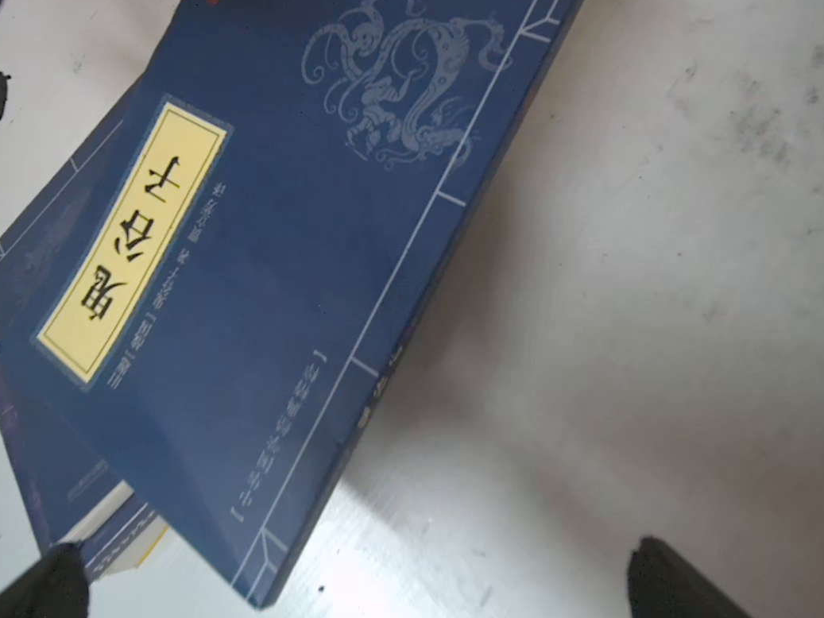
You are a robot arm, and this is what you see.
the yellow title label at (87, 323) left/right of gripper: left
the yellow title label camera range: 18.1 cm
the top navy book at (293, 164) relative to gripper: 1.7 cm left, 4.2 cm up, 9.8 cm forward
